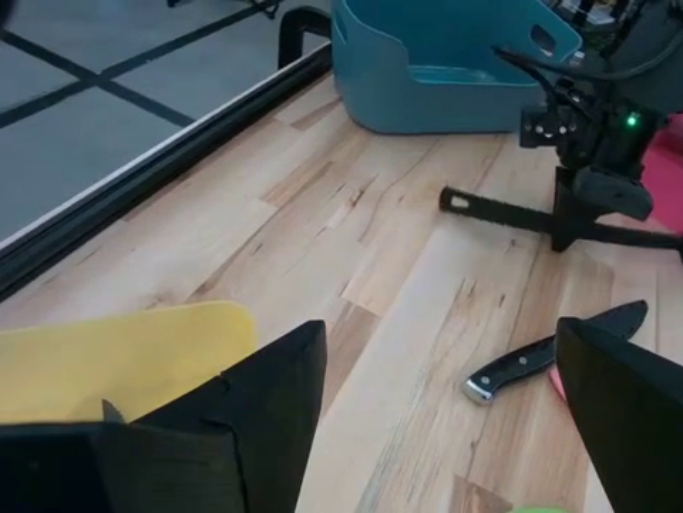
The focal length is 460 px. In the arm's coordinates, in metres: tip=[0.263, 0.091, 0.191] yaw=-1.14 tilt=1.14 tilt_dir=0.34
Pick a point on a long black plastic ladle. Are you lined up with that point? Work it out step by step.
Long black plastic ladle: pixel (616, 234)
Going straight down, the gripper lands: below the image
Gap right in the image ≈ 0.251 m
Gap up in the image ≈ 0.294 m
Image right, in the arm's axes = (cos(yaw), sin(yaw)) = (cos(-1.14), sin(-1.14)) = (0.418, -0.909)
Image up, in the arm's axes = (-sin(yaw), cos(yaw)) = (0.909, 0.418)
Move = gap right × image right + gap up × image up = 0.251 × (0.418, -0.909) + 0.294 × (0.909, 0.418) = (0.372, -0.105) m
Target = tip + move = (0.263, 0.091) + (0.372, -0.105) = (0.635, -0.014) m
Length of the move = √(0.372² + (-0.105)²) = 0.387 m
Lined up (within 0.02 m)? 0.387 ≥ 0.02, so no
